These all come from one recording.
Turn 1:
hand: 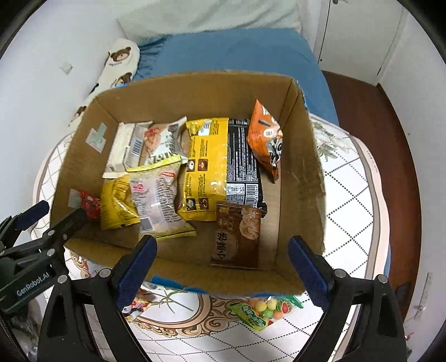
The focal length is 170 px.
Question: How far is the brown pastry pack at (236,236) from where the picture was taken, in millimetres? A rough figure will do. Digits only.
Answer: 215

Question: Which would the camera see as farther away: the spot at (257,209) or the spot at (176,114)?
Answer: spot at (176,114)

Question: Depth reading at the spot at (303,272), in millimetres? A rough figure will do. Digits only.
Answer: 82

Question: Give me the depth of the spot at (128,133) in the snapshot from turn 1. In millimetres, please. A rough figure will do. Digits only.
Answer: 274

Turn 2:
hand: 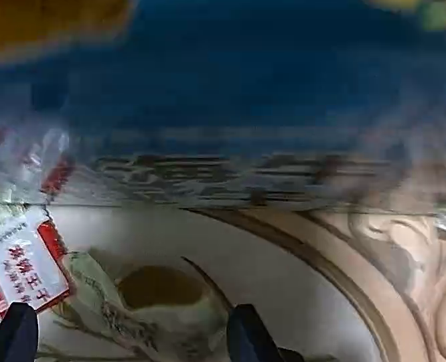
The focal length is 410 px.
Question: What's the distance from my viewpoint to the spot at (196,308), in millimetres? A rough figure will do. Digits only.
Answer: 139

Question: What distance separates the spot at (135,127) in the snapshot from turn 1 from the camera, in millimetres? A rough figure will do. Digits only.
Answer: 281

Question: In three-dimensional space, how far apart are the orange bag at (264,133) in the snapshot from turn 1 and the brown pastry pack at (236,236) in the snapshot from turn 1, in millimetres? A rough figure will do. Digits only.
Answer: 139

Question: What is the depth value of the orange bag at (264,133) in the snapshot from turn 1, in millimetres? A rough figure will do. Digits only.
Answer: 217

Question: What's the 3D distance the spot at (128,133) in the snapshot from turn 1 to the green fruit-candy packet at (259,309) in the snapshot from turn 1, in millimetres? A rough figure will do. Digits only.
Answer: 373

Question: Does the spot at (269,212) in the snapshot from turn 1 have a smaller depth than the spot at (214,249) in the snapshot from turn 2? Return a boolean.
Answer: false

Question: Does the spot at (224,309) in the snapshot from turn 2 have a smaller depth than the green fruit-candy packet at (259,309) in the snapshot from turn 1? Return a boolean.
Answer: true

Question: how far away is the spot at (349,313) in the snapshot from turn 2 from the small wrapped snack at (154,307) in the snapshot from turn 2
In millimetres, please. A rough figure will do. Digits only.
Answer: 69

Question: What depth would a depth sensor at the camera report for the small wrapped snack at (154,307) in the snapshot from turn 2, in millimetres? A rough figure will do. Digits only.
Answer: 141

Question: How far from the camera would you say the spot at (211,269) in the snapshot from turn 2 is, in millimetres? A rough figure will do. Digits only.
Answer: 141

